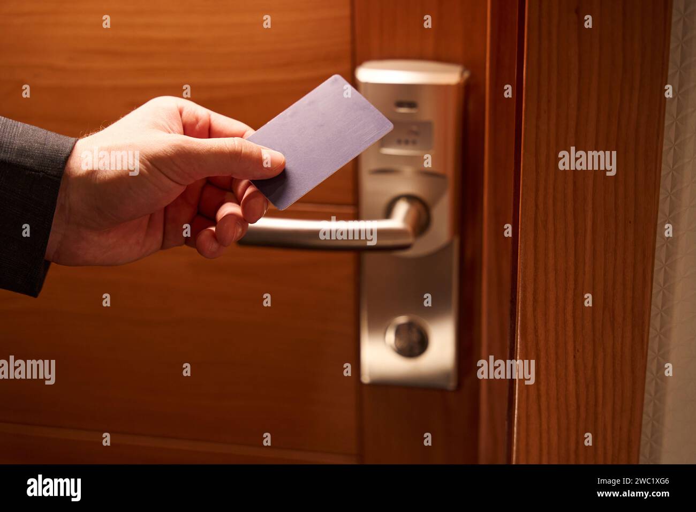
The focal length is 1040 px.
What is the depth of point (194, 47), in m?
0.76
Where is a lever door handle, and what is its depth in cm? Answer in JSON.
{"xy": [311, 231], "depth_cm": 73.4}
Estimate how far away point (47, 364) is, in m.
0.87
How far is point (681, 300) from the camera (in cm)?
58.6
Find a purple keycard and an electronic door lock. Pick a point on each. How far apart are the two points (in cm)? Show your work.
Purple keycard: pixel (318, 138), depth ≈ 66.8 cm
Electronic door lock: pixel (400, 225), depth ≈ 73.0 cm
Offset across the image ≈ 7.8 cm
Depth offset = 73.0 - 66.8 = 6.2 cm
Distance = √(offset across the image² + depth offset²) = √(7.8² + 6.2²) = 10.0 cm
